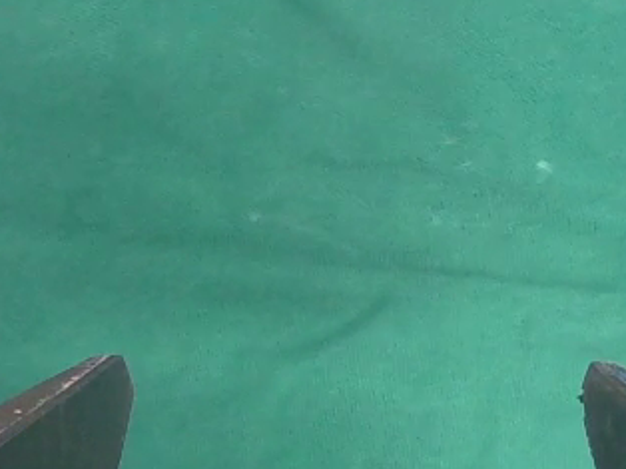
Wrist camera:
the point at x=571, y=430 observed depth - 0.230 m
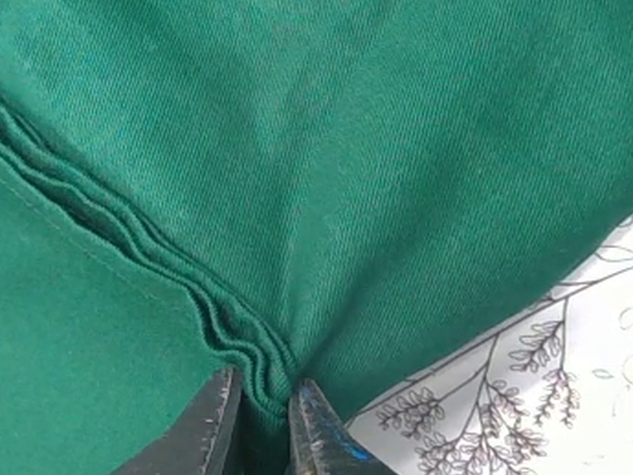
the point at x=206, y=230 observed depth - 0.145 m
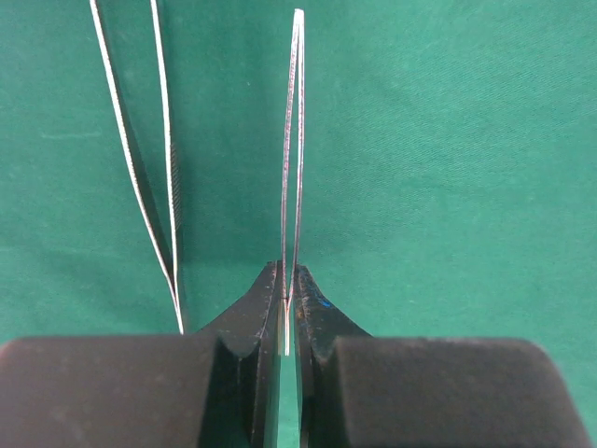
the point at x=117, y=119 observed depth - 0.135 m
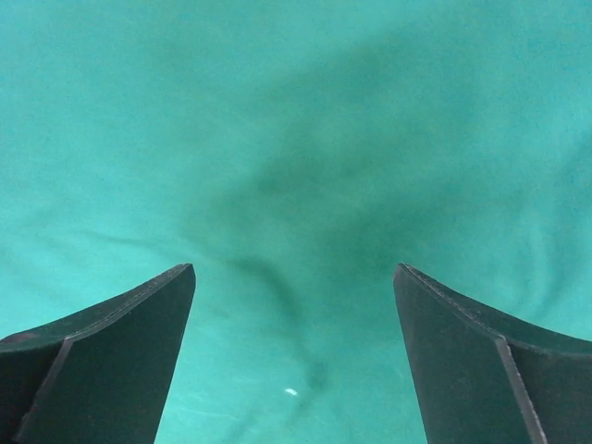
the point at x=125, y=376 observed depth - 0.091 m
